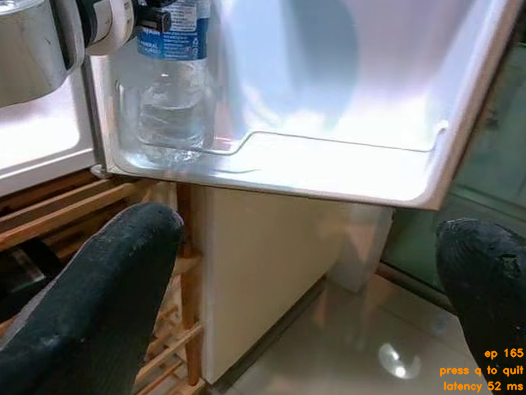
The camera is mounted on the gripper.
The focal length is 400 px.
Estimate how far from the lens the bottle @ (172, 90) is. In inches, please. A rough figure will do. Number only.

15

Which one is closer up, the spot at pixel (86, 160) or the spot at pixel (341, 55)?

spot at pixel (341, 55)

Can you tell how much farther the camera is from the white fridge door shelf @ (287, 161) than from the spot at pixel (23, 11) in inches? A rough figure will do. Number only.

10

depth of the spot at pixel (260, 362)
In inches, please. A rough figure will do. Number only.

37

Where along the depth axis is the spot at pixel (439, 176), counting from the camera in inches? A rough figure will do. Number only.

16

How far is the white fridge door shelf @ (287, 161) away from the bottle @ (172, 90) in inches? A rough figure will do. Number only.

5

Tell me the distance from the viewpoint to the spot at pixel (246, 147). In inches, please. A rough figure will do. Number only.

16

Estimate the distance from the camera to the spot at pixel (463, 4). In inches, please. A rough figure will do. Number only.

13

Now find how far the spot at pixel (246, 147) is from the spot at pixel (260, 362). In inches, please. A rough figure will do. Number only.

28

